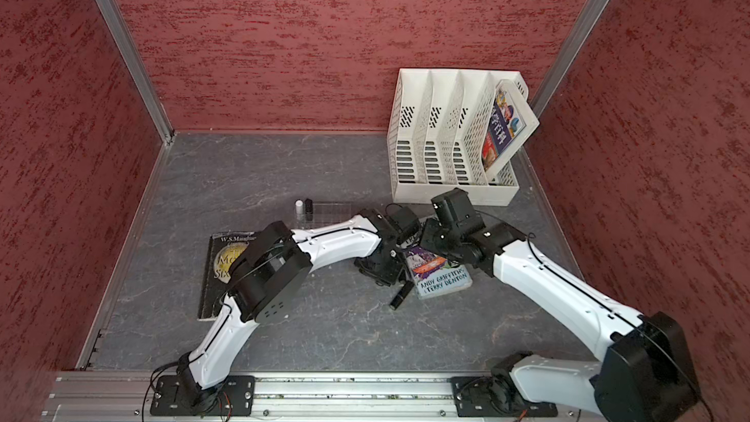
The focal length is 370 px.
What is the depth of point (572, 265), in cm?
100.1
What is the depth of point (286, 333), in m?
0.837
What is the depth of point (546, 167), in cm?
115.2
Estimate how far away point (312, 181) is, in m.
1.114
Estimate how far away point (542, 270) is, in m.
0.525
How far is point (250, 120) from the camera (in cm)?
123.9
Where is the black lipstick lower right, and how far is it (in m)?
(395, 302), 0.867 m
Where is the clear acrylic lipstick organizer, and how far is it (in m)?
(323, 216), 1.012 m
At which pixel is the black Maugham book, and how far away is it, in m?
(220, 248), 0.948 m
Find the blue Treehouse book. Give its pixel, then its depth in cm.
(433, 275), 90.1 cm
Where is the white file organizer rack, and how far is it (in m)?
(436, 125), 1.177 m
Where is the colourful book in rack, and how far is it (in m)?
(508, 121), 0.970 m
